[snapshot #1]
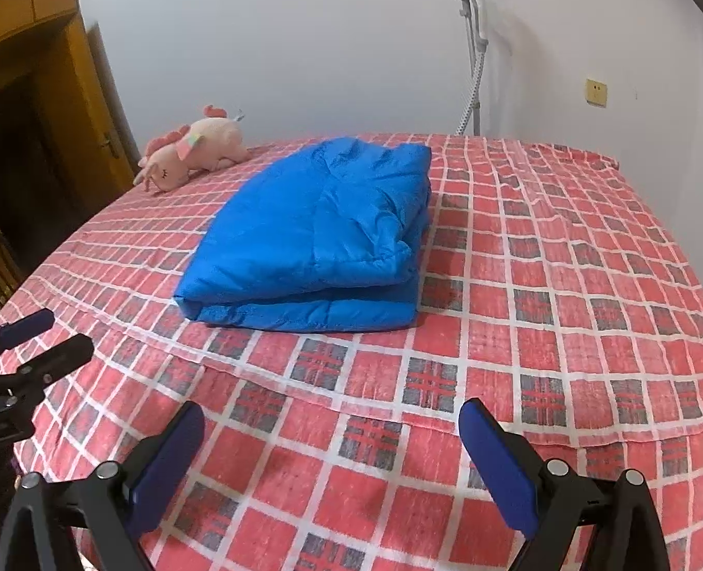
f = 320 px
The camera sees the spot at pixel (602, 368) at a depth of 21.1 cm.
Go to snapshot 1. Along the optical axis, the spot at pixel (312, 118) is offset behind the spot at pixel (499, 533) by 102.7 cm.
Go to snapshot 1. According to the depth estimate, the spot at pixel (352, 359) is 26.2 cm from the camera.
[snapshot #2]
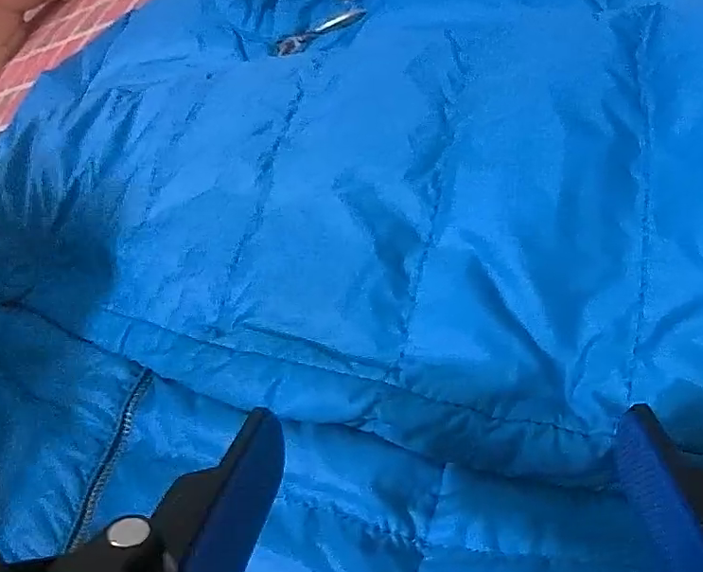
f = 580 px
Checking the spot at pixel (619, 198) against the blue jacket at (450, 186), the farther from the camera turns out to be the blue jacket at (450, 186).
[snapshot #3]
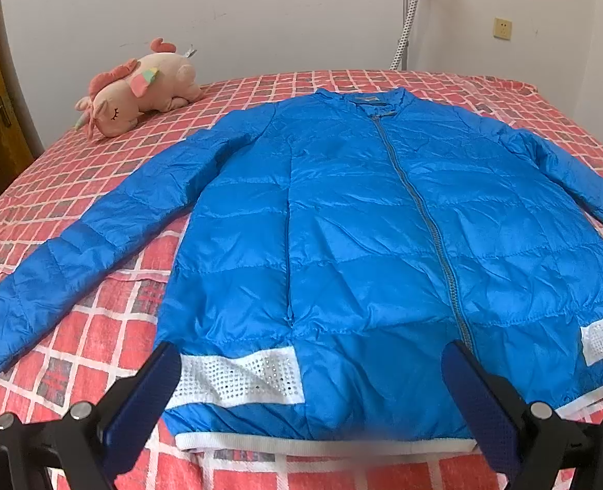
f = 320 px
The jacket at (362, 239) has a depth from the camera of 25.8 cm.
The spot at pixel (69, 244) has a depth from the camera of 30.3 cm.
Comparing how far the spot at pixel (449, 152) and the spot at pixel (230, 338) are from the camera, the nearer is the spot at pixel (230, 338).
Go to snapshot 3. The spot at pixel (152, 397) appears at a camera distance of 8.2 cm.
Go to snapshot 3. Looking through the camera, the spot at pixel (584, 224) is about 25.2 cm away.
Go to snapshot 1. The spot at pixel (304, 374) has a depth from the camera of 25.4 cm.
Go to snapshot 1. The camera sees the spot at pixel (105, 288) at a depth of 40.1 cm.
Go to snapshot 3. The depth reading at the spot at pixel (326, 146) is 40.6 cm.
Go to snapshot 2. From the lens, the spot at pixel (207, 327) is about 19.5 cm away.
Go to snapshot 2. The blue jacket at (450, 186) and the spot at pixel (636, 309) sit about 7.0 cm from each other.
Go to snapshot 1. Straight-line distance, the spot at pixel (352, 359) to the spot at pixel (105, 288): 42.7 cm.
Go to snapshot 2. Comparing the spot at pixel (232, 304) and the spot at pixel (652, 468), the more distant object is the spot at pixel (232, 304).
